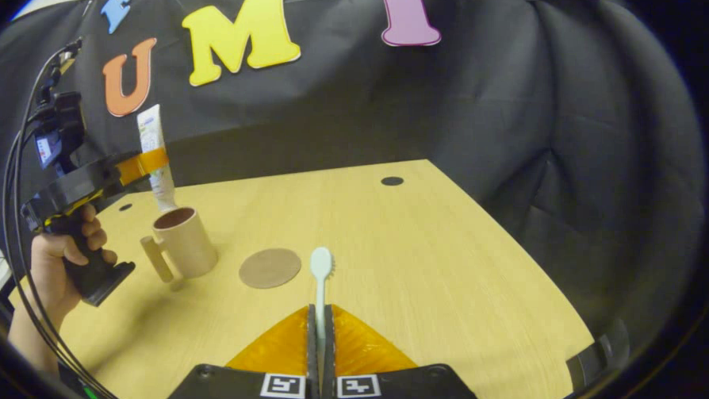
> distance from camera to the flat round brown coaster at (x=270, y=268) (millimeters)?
The picture puts the flat round brown coaster at (x=270, y=268) at a depth of 355 millimetres.
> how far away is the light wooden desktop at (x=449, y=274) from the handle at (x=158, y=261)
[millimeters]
A straight line from the handle at (x=158, y=261) to the light wooden desktop at (x=449, y=274) would be 413 millimetres long.
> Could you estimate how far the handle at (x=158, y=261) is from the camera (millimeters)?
Relative to the camera, the handle at (x=158, y=261) sits at a depth of 275 millimetres.
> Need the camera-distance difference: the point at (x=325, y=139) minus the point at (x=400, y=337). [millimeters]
Taking the point at (x=400, y=337) as the reference, the point at (x=325, y=139) is farther away by 468 millimetres.
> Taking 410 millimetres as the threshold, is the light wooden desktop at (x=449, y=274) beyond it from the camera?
no
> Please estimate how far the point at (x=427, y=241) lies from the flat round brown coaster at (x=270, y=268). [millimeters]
Going straight from the point at (x=427, y=241) to the flat round brown coaster at (x=270, y=268) covers 248 millimetres.
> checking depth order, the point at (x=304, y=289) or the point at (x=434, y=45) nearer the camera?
From the camera's viewpoint, the closer of the point at (x=304, y=289) and the point at (x=434, y=45) is the point at (x=304, y=289).
